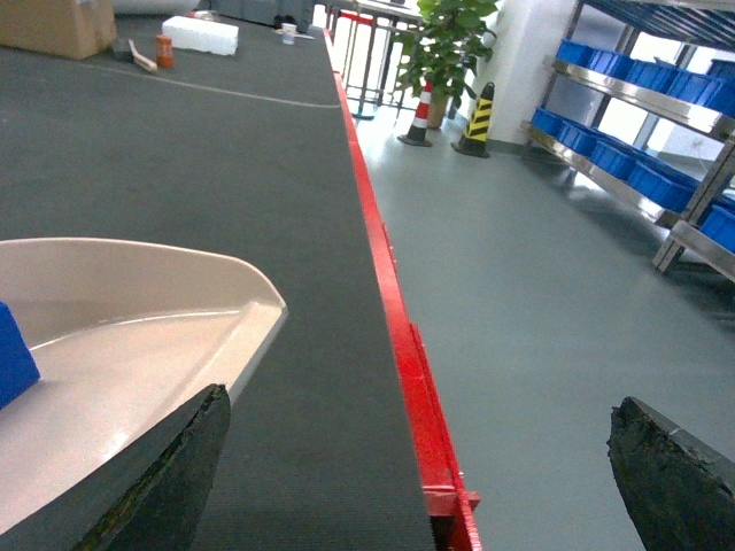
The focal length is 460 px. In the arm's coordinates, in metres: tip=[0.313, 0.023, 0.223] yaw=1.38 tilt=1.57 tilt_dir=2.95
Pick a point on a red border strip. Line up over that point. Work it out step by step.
Red border strip: pixel (396, 333)
Spot straight below the gripper: below the image
Offset right in the image ≈ 0.052 m
Offset up in the image ≈ 0.361 m
Image right, in the arm's axes = (cos(yaw), sin(yaw)) = (cos(1.38), sin(1.38)) = (0.190, 0.982)
Image up, in the arm's axes = (-sin(yaw), cos(yaw)) = (-0.982, 0.190)
Move = offset right × image right + offset up × image up = 0.052 × (0.190, 0.982) + 0.361 × (-0.982, 0.190) = (-0.345, 0.120) m
Target = tip + move = (0.313, 0.023) + (-0.345, 0.120) = (-0.032, 0.143) m
Length of the move = √((-0.345)² + 0.120²) = 0.365 m
Lined up before the move (within 0.02 m)? 0.365 ≥ 0.02, so no
